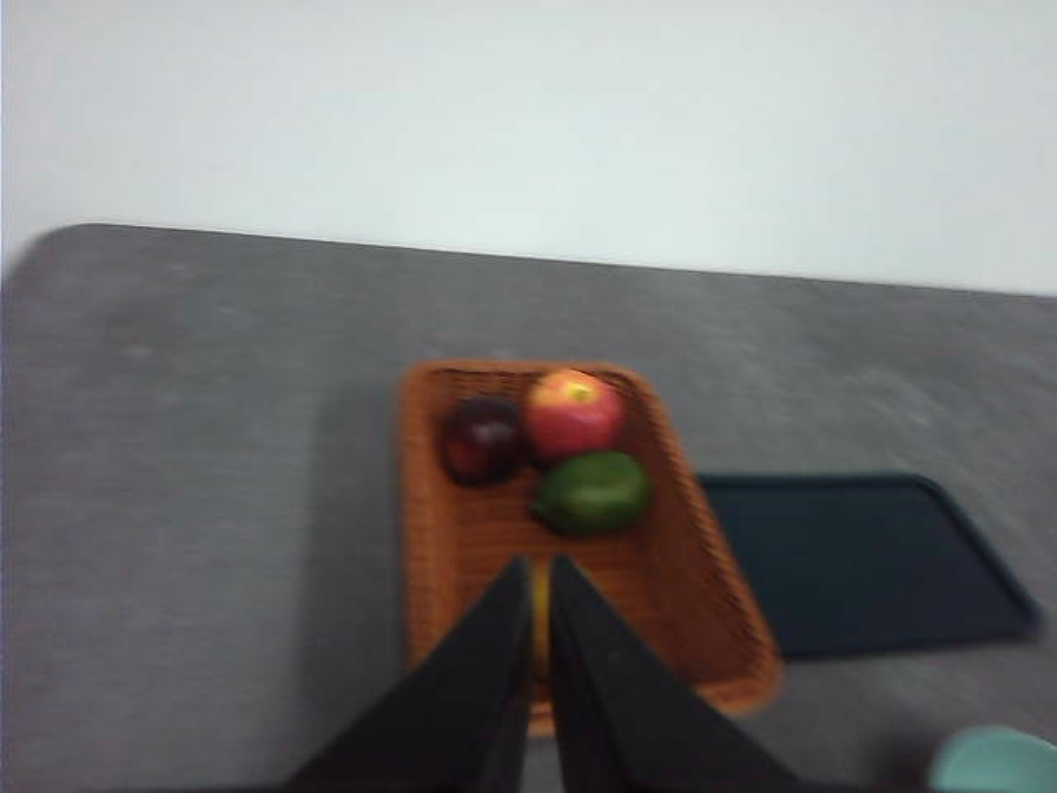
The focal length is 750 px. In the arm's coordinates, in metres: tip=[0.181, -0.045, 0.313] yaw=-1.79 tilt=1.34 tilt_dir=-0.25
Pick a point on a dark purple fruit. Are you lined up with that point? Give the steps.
Dark purple fruit: pixel (483, 446)
Going straight down, the gripper lands: below the image
Offset right in the image ≈ -0.008 m
Offset up in the image ≈ 0.316 m
Image right, in the arm's axes = (cos(yaw), sin(yaw)) = (cos(-1.79), sin(-1.79)) = (-0.217, -0.976)
Image up, in the arm's axes = (-sin(yaw), cos(yaw)) = (0.976, -0.217)
Move = offset right * image right + offset up * image up = -0.008 * (-0.217, -0.976) + 0.316 * (0.976, -0.217) = (0.310, -0.061) m
Target = tip + move = (0.181, -0.045) + (0.310, -0.061) = (0.491, -0.106) m
Distance to move = sqrt(0.310^2 + (-0.061)^2) = 0.316 m
Lined up (within 0.02 m)? 0.316 >= 0.02, so no
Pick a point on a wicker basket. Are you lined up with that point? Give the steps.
Wicker basket: pixel (666, 570)
Going straight down, the gripper lands: below the image
Offset right in the image ≈ 0.119 m
Offset up in the image ≈ 0.255 m
Image right, in the arm's axes = (cos(yaw), sin(yaw)) = (cos(-1.79), sin(-1.79)) = (-0.217, -0.976)
Image up, in the arm's axes = (-sin(yaw), cos(yaw)) = (0.976, -0.217)
Move = offset right * image right + offset up * image up = 0.119 * (-0.217, -0.976) + 0.255 * (0.976, -0.217) = (0.223, -0.171) m
Target = tip + move = (0.181, -0.045) + (0.223, -0.171) = (0.404, -0.216) m
Distance to move = sqrt(0.223^2 + (-0.171)^2) = 0.281 m
Lined up (within 0.02 m)? 0.281 >= 0.02, so no
